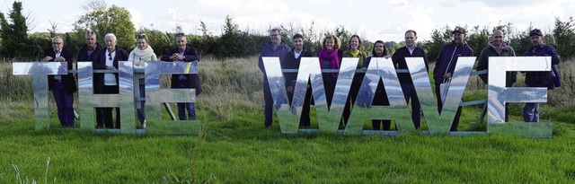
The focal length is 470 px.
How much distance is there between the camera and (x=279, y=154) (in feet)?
18.9

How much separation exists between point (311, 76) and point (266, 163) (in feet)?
7.23

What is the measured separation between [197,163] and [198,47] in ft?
70.7

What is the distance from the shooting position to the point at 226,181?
15.4ft

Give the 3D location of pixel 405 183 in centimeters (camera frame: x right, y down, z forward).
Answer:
(113, 88, 450)

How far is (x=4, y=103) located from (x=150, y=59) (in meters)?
5.58

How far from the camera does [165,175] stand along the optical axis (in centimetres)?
483

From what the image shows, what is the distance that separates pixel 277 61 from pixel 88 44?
3.27 m

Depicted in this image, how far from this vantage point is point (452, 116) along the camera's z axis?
6930 millimetres

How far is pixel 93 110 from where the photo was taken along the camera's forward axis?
739 centimetres

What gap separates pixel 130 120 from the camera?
24.1ft

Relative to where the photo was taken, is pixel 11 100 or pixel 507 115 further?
pixel 11 100

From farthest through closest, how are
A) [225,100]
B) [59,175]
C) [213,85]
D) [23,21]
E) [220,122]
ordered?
1. [23,21]
2. [213,85]
3. [225,100]
4. [220,122]
5. [59,175]

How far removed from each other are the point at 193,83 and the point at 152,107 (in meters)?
1.03

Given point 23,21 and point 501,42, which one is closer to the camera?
point 501,42

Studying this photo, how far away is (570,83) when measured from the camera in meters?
11.8

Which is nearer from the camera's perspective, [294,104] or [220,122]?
[294,104]

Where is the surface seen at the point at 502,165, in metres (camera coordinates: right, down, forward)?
(2.32, 0.80, 5.07)

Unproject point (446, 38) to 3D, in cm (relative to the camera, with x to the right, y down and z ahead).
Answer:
(857, -291, 2538)

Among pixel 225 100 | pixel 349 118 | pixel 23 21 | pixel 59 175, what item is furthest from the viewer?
pixel 23 21

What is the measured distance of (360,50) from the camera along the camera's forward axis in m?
7.59

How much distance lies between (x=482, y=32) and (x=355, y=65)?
19235mm

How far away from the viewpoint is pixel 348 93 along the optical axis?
711 centimetres
